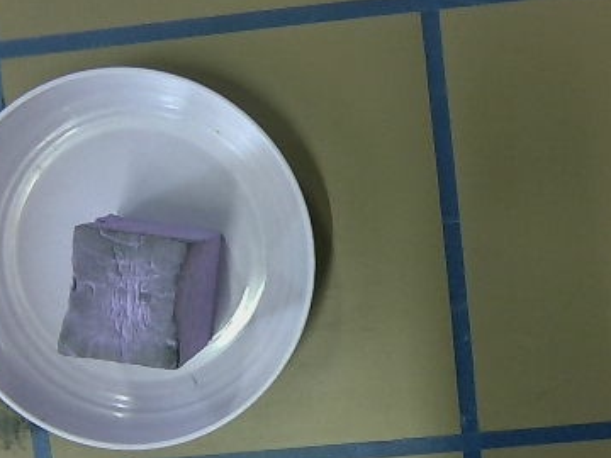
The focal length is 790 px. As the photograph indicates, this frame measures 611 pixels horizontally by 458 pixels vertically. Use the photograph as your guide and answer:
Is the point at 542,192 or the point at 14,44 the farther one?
the point at 14,44

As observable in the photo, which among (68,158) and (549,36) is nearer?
(549,36)

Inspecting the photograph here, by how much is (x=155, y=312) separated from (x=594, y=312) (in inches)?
9.68

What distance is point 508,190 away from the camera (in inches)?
17.50

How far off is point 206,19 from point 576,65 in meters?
0.212

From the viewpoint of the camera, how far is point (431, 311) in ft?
1.471

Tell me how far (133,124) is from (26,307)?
0.417ft

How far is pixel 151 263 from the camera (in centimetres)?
41.5

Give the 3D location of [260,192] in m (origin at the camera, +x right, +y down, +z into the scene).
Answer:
(-0.026, -0.021, 0.464)

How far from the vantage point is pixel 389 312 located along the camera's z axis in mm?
461

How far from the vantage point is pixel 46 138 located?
475mm

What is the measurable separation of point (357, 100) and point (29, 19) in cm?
19.5

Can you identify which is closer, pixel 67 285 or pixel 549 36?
pixel 549 36

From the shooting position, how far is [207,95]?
17.38 inches

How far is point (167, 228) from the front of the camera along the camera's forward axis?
457 millimetres

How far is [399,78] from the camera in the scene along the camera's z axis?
443 mm

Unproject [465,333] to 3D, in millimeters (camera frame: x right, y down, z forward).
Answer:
(92, 60, 445)

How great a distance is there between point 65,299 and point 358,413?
0.187 meters

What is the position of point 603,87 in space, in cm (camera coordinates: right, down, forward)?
(16.9, -8.1, 43.1)

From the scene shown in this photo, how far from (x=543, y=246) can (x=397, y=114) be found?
4.49 inches

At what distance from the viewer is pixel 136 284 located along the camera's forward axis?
41.7 centimetres
